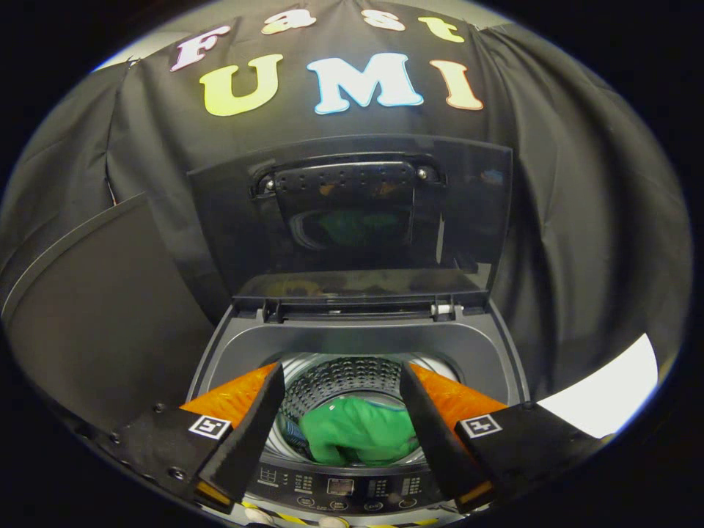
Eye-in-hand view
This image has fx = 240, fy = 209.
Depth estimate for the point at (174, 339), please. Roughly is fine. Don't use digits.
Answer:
Twenty-six centimetres
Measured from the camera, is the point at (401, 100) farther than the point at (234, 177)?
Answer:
Yes
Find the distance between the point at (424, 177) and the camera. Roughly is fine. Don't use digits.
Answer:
Twenty-two centimetres
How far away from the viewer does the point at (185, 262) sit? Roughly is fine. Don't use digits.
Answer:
Eighty-one centimetres
